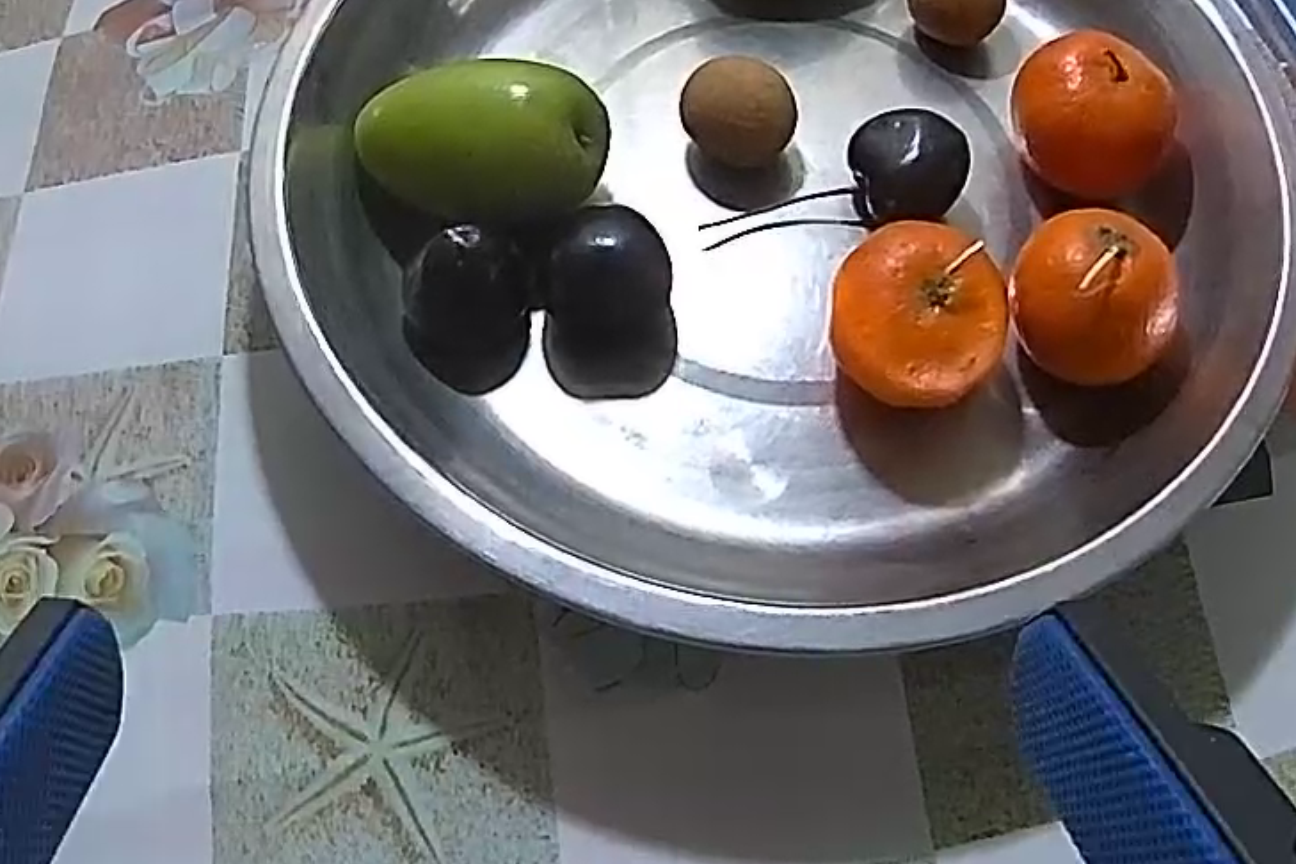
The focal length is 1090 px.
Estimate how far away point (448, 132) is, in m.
0.231
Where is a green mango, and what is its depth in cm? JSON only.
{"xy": [486, 139], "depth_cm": 22.9}
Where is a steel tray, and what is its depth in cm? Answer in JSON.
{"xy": [388, 397], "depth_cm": 20.5}
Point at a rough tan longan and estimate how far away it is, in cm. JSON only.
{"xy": [738, 112], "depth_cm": 24.0}
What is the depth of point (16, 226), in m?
0.272
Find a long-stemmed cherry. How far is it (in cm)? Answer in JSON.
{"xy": [907, 169], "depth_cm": 22.7}
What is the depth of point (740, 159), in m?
0.246
